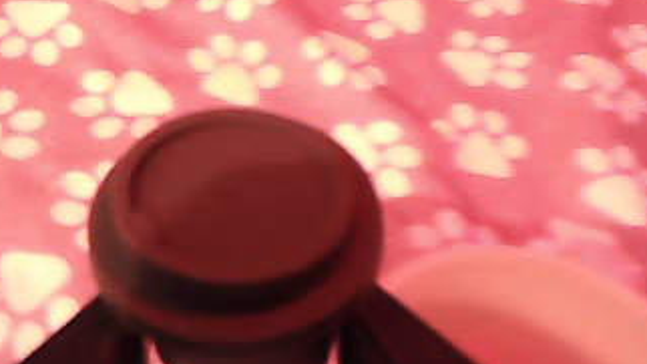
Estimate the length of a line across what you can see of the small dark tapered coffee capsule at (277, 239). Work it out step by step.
Actual size ≈ 3.1 cm
Endpoints: (149, 334), (364, 176)
Apparent size = √((364 - 149)² + (334 - 176)²) = 267 px
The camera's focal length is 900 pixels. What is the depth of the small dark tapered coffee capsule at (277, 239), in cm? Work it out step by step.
Distance from the camera = focal length · actual size / apparent size = 900 · 3.1 / 267 = 10.4 cm
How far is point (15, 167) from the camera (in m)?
0.278
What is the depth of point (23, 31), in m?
0.317
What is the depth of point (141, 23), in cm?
32.7
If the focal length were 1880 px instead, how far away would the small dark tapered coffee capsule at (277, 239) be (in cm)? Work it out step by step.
Distance from the camera = focal length · actual size / apparent size = 1880 · 3.1 / 267 = 21.8 cm
